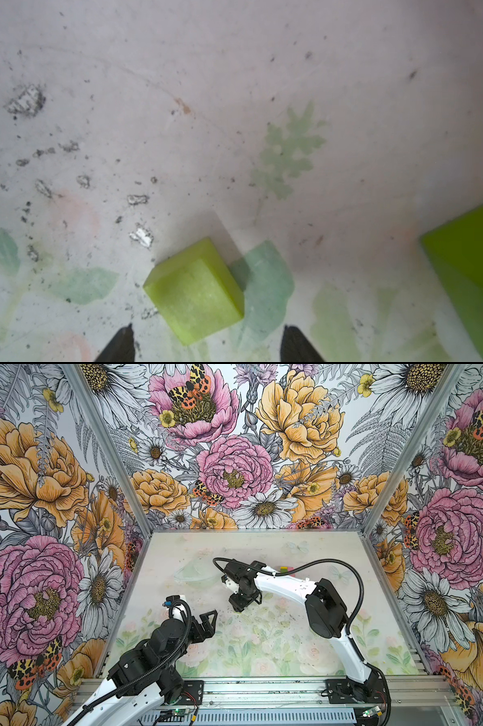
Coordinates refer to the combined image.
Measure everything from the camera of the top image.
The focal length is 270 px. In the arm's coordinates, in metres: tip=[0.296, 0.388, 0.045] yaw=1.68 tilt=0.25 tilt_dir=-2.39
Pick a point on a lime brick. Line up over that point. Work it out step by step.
Lime brick: pixel (194, 292)
Going straight down, the gripper lands at: (210, 315)
Gap right in the image ≈ -0.006 m
Gap up in the image ≈ 0.009 m
Image right, in the arm's axes = (cos(yaw), sin(yaw)) = (cos(1.68), sin(1.68)) = (-0.109, 0.994)
Image up, in the arm's axes = (-sin(yaw), cos(yaw)) = (-0.994, -0.109)
Move = gap right × image right + gap up × image up = -0.006 × (-0.109, 0.994) + 0.009 × (-0.994, -0.109) = (-0.008, -0.007) m
Goal = tip + move = (0.296, 0.388) + (-0.008, -0.007) = (0.288, 0.381) m
Length of the move = √((-0.008)² + (-0.007)²) = 0.011 m
Lined up already (within 0.02 m)? 0.011 < 0.02, so yes
